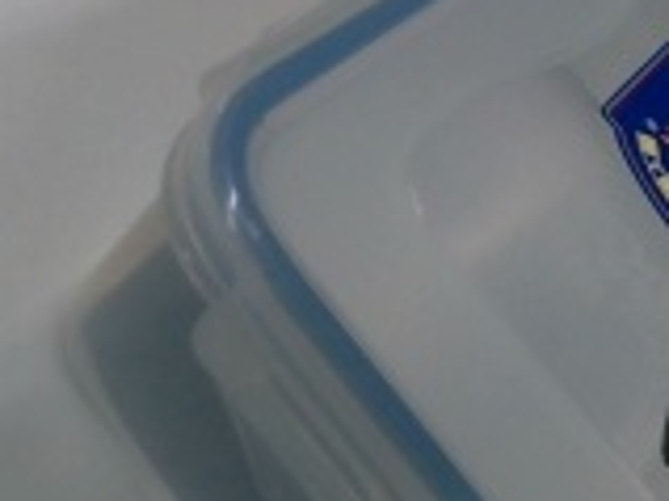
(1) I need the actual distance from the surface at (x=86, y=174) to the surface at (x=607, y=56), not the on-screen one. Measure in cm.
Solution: roughly 9.9 centimeters
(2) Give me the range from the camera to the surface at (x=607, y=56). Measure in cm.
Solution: Roughly 17.1 centimeters.
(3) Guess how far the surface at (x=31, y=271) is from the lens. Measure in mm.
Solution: 162 millimeters, roughly.
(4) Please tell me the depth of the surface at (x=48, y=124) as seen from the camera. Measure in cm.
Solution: The camera is 17.5 centimeters from the surface at (x=48, y=124).
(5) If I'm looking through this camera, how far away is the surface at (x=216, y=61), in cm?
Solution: It's 20.7 centimeters away.
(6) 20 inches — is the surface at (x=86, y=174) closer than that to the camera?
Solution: Yes
